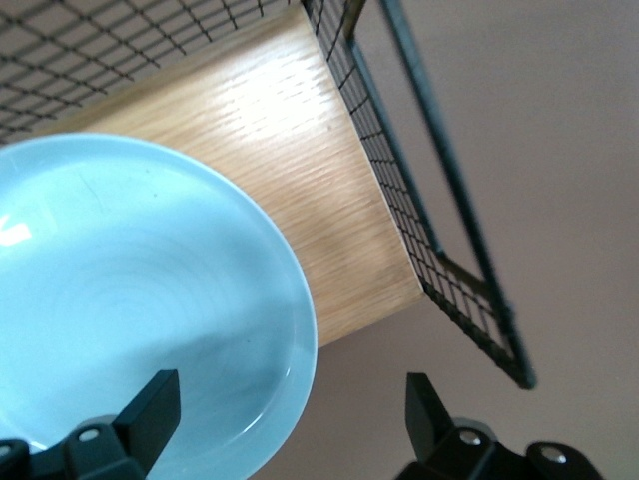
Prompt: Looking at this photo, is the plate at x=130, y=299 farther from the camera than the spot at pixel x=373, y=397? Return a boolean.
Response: false

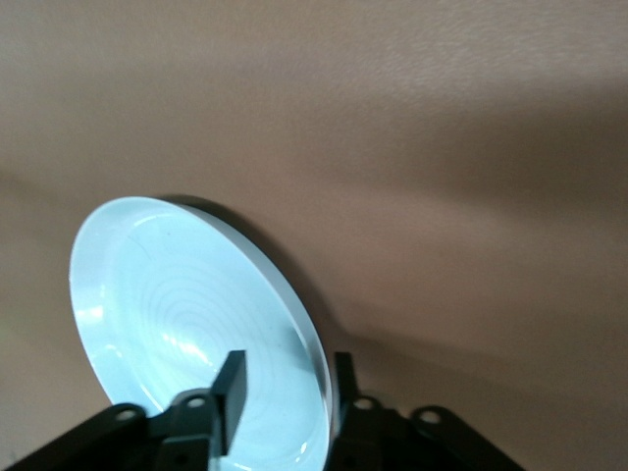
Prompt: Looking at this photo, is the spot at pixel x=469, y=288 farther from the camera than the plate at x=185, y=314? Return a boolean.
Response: false

